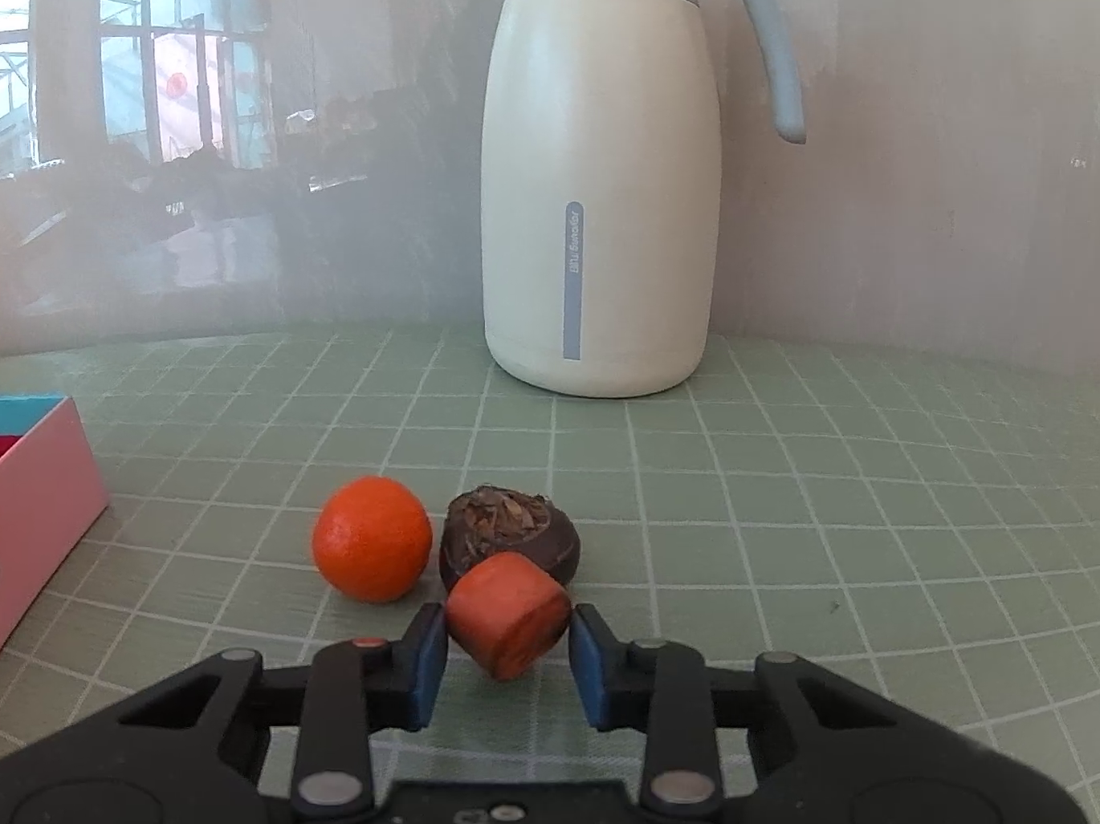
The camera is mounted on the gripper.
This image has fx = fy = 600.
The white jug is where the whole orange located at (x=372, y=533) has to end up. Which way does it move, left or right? Right.
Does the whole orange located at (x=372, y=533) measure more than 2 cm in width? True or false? True.
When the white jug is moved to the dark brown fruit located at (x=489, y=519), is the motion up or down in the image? Down.
